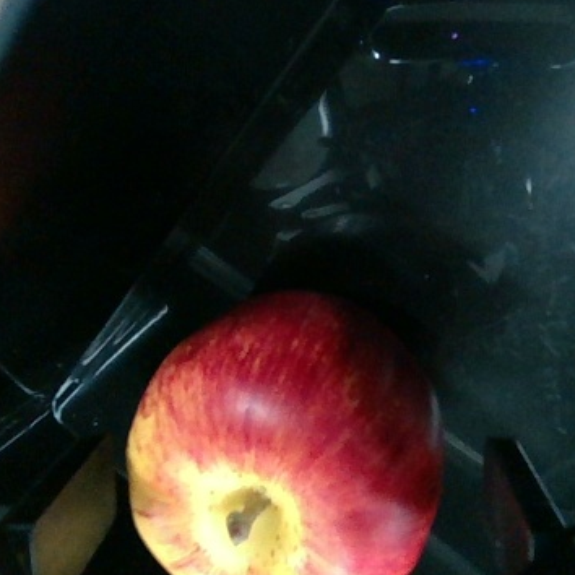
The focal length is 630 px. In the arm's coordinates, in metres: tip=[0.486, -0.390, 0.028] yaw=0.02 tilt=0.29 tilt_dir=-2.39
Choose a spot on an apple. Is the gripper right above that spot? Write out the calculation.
Apple: pixel (285, 453)
Going straight down, the gripper lands at: (298, 474)
Offset right in the image ≈ 0.008 m, after correcting for the viewing angle (in raw pixels, the point is left of the landing spot)
Offset up in the image ≈ 0.030 m
Image right, in the arm's axes = (cos(yaw), sin(yaw)) = (cos(0.02), sin(0.02)) = (1.000, 0.020)
Image up, in the arm's axes = (-sin(yaw), cos(yaw)) = (-0.020, 1.000)
Move = offset right * image right + offset up * image up = 0.008 * (1.000, 0.020) + 0.030 * (-0.020, 1.000) = (0.007, 0.030) m
Target = tip + move = (0.486, -0.390) + (0.007, 0.030) = (0.493, -0.360) m
Distance to move = sqrt(0.007^2 + 0.030^2) = 0.031 m
Lined up (within 0.02 m)? 0.031 >= 0.02, so no
